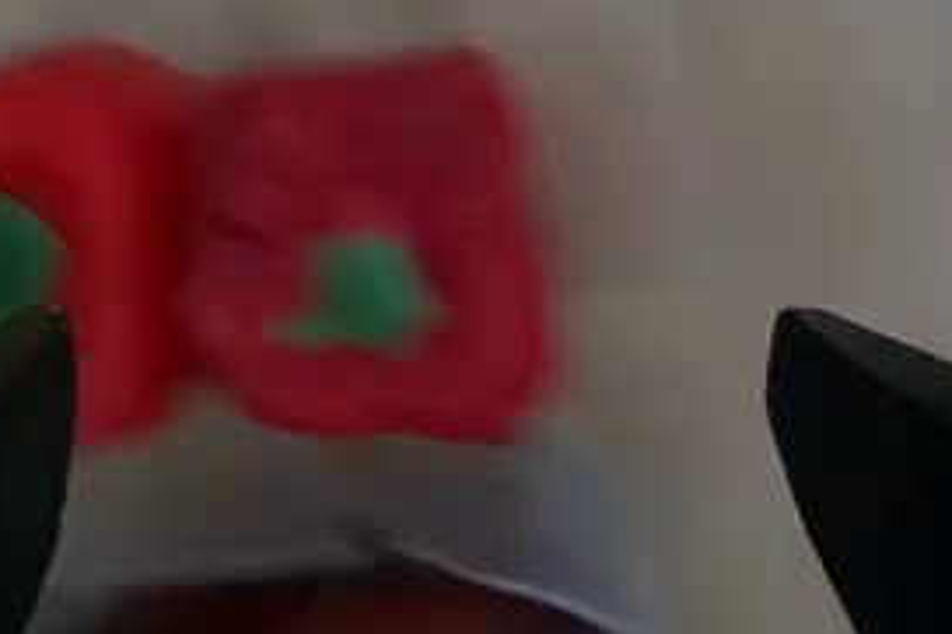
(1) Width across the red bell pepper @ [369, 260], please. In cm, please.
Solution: 5.6
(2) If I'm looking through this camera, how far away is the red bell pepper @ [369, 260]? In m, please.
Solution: 0.175
